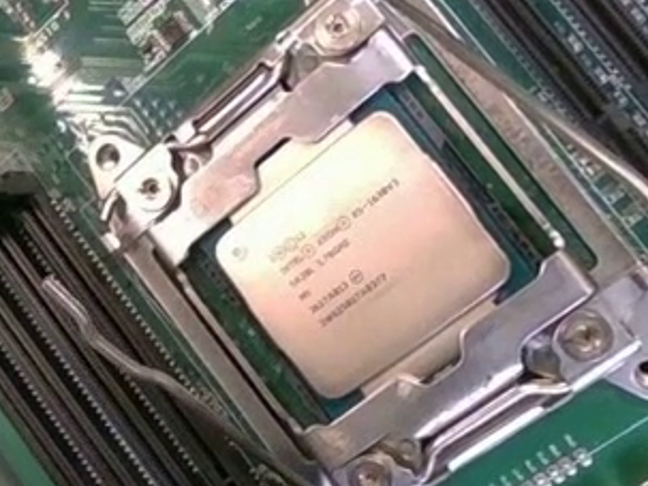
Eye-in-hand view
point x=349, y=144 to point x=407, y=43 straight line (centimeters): 2.1
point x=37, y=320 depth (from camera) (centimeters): 17.3
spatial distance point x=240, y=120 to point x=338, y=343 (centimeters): 4.6
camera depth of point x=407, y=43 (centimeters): 15.7
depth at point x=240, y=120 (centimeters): 16.0
